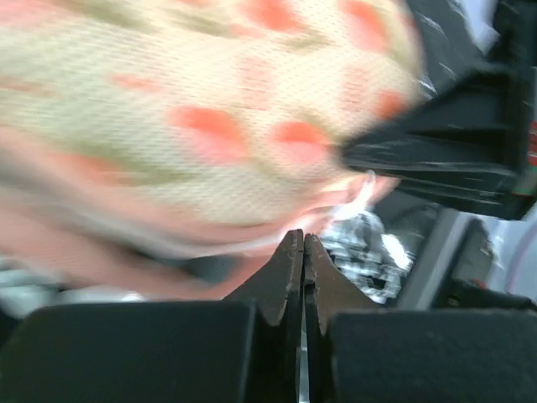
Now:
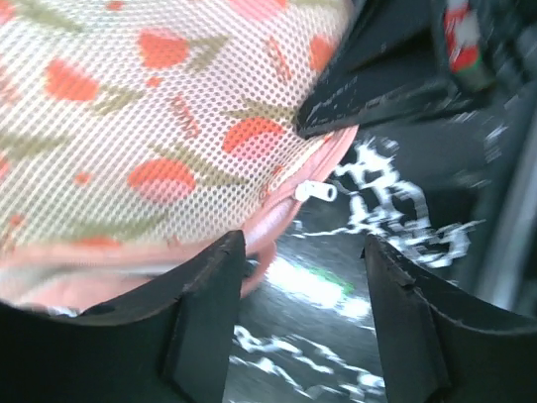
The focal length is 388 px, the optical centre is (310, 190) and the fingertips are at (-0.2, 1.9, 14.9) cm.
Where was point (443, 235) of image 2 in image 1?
[383, 271]
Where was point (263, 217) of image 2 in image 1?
[295, 217]
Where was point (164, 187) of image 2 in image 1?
[197, 143]
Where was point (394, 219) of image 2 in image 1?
[360, 247]
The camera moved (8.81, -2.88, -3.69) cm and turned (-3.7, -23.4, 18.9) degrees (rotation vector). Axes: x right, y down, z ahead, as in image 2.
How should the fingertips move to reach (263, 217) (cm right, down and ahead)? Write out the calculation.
Match in image 1: (295, 217)
Lens distortion: small
Without the rotation = (295, 217) rotated by (3.7, 23.4, -18.9) degrees = (463, 169)
Parallax in x = 463 − 263 = 200 px
Pixels from centre = 463 − 310 = 153 px
Depth = (focal length × move right − pixels from centre × move ahead) ÷ parallax = (388 × 8.81 − 153 × (-3.69)) ÷ 200 = (3418.28 − (-564.57)) ÷ 200 = 3982.85 ÷ 200 = 19.9 cm
Right of the camera = (x − centre x) × depth ÷ focal length = (263 − 310) × 19.9 ÷ 388 = -2.4 cm
Down from the camera = (y − centre y) × depth ÷ focal length = (217 − 190) × 19.9 ÷ 388 = 1.4 cm
From the fingertips = (right, down, depth) − fingertips = (-2.4, 1.4, 19.9) − (-0.2, 1.9, 14.9) = (-2.2, -0.5, 5.0) cm
If I closed now, would that point be between the fingertips? no
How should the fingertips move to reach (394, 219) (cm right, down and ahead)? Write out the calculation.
Match in image 1: (360, 247)
Lens distortion: small
Without the rotation = (360, 247) rotated by (3.7, 23.4, -18.9) degrees = (552, 178)
Parallax in x = 552 − 394 = 158 px
Pixels from centre = 552 − 310 = 242 px
Depth = (focal length × move right − pixels from centre × move ahead) ÷ parallax = (388 × 8.81 − 242 × (-3.69)) ÷ 158 = (3418.28 − (-892.98)) ÷ 158 = 4311.26 ÷ 158 = 27.3 cm
Right of the camera = (x − centre x) × depth ÷ focal length = (394 − 310) × 27.3 ÷ 388 = 5.9 cm
Down from the camera = (y − centre y) × depth ÷ focal length = (219 − 190) × 27.3 ÷ 388 = 2.0 cm
From the fingertips = (right, down, depth) − fingertips = (5.9, 2.0, 27.3) − (-0.2, 1.9, 14.9) = (6.1, 0.1, 12.4) cm
If I closed now, would that point be between the fingertips? no
